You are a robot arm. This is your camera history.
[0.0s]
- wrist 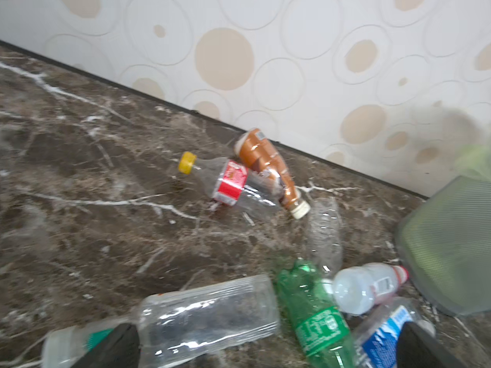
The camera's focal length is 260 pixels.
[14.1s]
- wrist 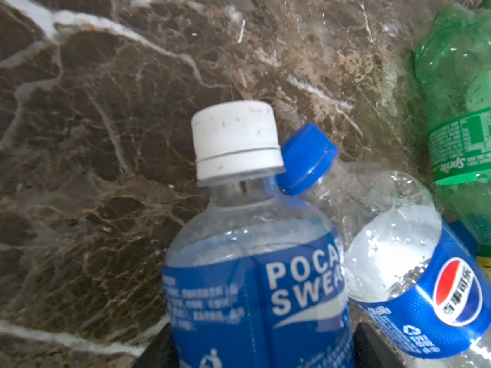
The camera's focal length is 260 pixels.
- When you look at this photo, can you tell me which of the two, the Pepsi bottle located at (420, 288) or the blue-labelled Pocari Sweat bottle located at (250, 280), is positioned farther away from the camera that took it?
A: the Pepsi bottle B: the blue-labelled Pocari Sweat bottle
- A
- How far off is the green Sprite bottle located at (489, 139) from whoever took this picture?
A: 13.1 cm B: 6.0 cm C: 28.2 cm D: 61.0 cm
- A
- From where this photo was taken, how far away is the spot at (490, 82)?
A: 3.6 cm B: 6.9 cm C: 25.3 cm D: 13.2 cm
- D
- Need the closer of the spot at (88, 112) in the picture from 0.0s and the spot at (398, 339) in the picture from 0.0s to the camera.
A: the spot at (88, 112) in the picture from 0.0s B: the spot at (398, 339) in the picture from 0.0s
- B
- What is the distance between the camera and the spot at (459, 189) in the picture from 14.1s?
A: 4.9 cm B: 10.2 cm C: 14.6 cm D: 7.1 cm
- C
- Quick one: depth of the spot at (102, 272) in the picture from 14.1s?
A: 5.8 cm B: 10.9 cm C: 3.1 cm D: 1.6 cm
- B
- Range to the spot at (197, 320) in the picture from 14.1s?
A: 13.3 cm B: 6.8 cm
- B
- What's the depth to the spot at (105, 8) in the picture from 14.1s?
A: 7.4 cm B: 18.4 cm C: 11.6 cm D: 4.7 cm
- C
